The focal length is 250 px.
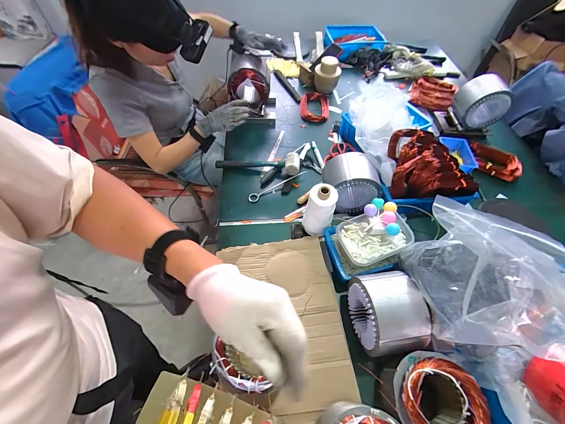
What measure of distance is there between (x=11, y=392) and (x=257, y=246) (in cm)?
48.7

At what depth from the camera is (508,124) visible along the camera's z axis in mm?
1092

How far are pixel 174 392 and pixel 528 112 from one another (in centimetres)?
153.2

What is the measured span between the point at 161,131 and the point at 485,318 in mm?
1071

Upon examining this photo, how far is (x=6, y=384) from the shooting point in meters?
0.22

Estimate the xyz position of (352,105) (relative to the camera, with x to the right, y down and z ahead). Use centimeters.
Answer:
(25.2, -38.0, 87.6)

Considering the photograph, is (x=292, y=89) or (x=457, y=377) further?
(x=292, y=89)

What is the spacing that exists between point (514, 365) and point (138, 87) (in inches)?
44.83

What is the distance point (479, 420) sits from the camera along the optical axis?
397mm

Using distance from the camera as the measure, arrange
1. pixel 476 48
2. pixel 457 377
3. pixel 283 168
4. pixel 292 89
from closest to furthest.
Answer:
pixel 457 377
pixel 283 168
pixel 292 89
pixel 476 48

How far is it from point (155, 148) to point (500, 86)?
1.25 meters

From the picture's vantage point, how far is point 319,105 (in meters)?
1.06

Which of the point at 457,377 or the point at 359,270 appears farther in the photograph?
the point at 359,270

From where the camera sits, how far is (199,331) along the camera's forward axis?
126.9 centimetres

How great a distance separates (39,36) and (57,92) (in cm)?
137.7

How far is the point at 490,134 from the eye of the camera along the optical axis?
3.256ft

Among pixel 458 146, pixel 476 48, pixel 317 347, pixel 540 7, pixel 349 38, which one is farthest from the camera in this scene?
pixel 476 48

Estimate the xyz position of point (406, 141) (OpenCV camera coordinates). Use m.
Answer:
(0.382, -0.216, 0.756)

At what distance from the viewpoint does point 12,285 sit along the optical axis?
222mm

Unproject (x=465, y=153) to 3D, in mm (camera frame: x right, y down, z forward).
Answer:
(705, -226, 946)

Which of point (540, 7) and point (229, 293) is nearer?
point (229, 293)

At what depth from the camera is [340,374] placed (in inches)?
20.77

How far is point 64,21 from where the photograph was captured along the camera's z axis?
164.4 cm
